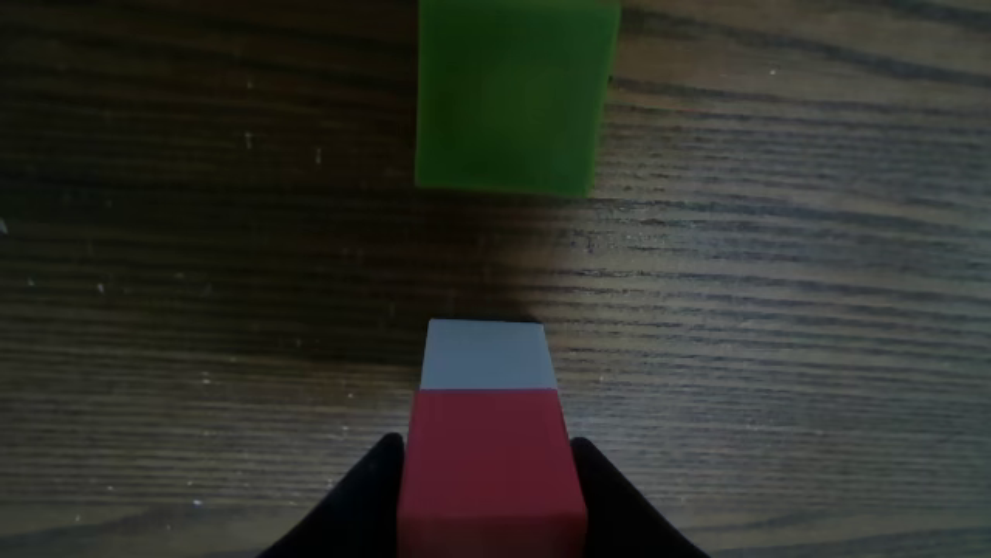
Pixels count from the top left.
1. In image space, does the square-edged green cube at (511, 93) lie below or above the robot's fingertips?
above
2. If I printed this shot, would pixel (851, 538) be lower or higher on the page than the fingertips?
lower
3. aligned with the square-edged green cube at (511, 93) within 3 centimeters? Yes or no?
no
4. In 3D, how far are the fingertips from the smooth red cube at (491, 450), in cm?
2.4
